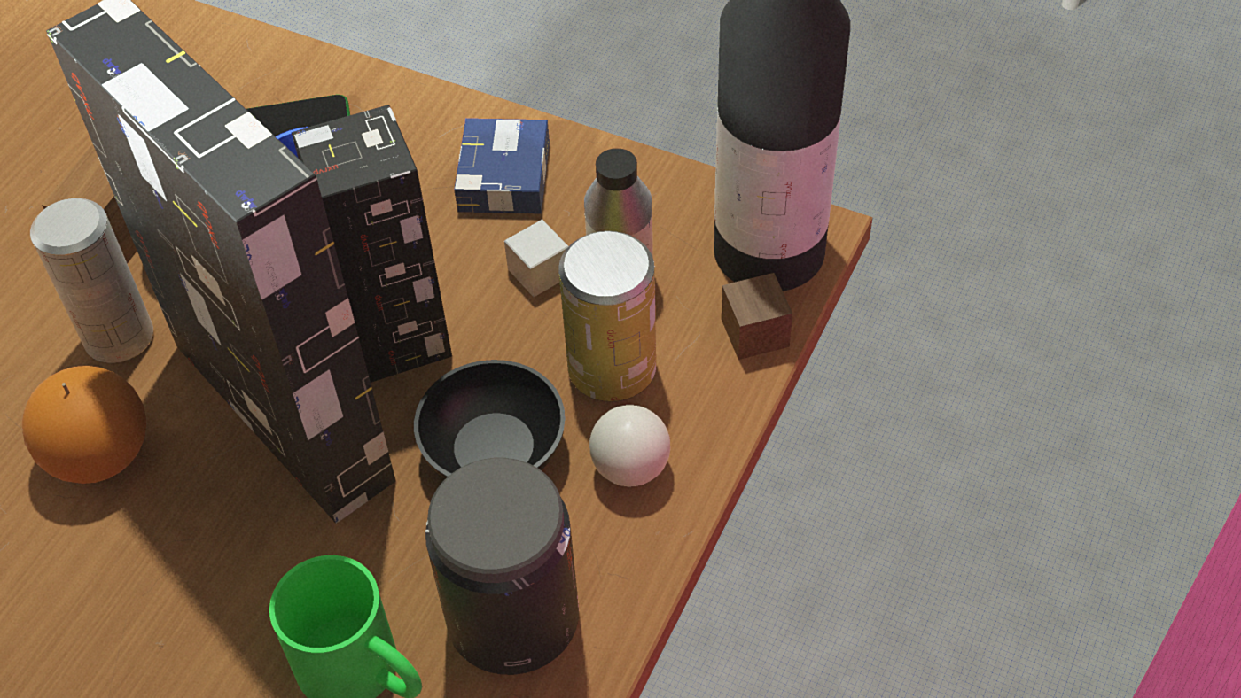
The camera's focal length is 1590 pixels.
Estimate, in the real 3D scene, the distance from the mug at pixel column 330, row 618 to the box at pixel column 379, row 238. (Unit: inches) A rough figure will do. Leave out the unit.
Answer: 10
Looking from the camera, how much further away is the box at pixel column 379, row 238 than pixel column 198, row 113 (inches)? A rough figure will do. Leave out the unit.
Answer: 6
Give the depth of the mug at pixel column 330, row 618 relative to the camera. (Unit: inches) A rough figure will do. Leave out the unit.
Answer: 42
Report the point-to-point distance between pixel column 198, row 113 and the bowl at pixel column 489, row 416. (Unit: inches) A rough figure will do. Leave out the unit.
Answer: 13
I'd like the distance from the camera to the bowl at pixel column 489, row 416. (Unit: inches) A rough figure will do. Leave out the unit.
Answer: 46
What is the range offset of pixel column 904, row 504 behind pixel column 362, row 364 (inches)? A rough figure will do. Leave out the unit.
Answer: 44
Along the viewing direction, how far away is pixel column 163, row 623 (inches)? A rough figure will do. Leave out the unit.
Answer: 42
